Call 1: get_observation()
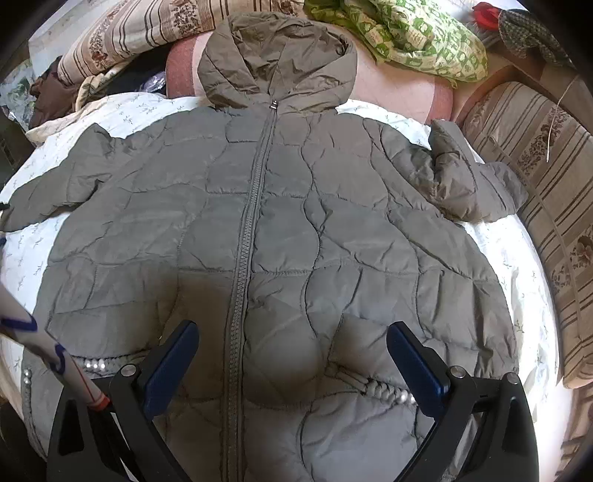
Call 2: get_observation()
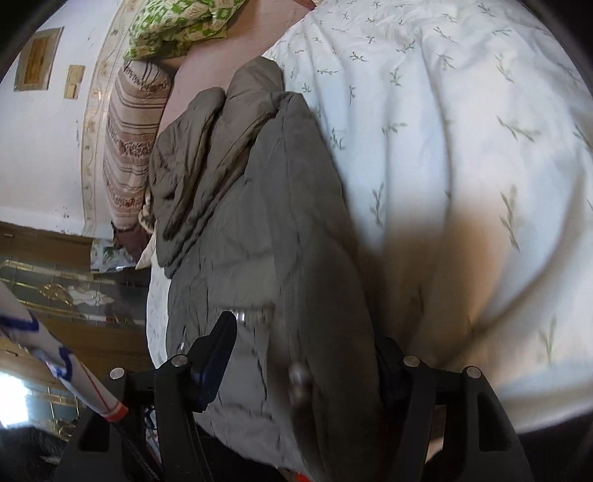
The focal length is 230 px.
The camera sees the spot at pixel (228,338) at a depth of 0.10 m.
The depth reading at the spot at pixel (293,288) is 0.11 m.
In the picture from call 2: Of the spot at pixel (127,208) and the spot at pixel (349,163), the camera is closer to the spot at pixel (349,163).
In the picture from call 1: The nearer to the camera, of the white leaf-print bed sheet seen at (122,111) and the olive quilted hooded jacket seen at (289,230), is the olive quilted hooded jacket.
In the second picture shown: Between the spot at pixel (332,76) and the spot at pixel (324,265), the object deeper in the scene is the spot at pixel (332,76).
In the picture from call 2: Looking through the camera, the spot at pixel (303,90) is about 0.24 m away.
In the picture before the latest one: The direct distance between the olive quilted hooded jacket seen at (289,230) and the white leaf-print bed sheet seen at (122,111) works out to 0.56 m.
